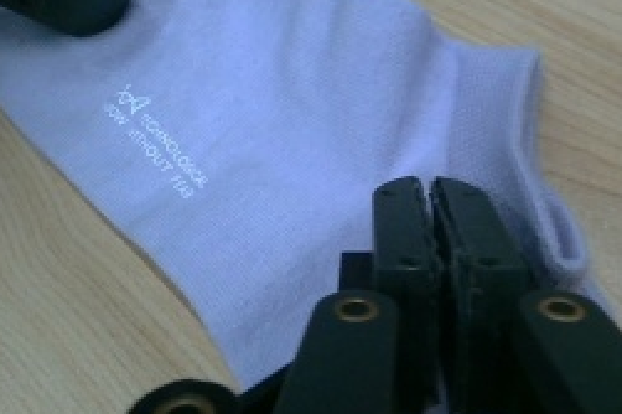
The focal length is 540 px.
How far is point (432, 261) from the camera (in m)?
0.080
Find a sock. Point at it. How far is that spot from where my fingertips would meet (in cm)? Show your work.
Where the fingertips would meet: at (420, 219), depth ≈ 11.2 cm
Sock: at (276, 90), depth ≈ 12.5 cm
Forward = object depth - fingertip depth = 12.5 - 11.2 = 1.3 cm
Right of the fingertips ≈ -3.2 cm
Down from the fingertips ≈ -2.9 cm
Distance = √(forward² + right² + down²) = √(1.3² + (-3.2)² + (-2.9)²) = 4.5 cm
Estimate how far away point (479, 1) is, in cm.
14.7
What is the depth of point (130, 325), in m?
0.118
